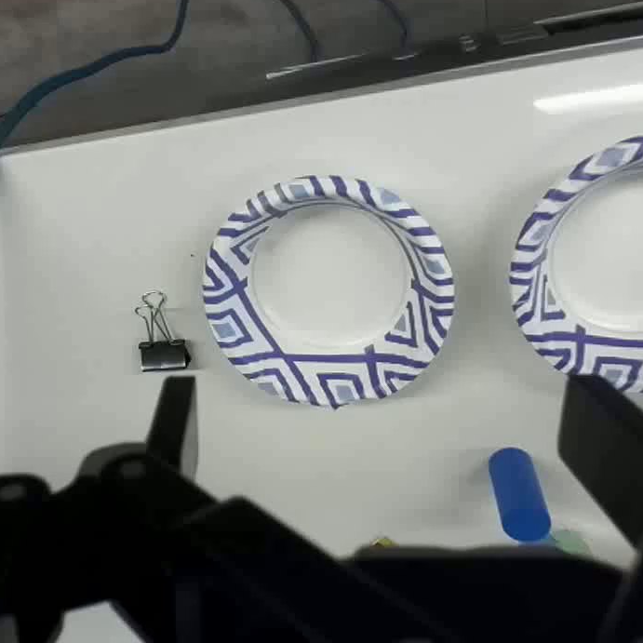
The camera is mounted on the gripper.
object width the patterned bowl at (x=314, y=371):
0.150 m.
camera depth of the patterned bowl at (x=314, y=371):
0.443 m.
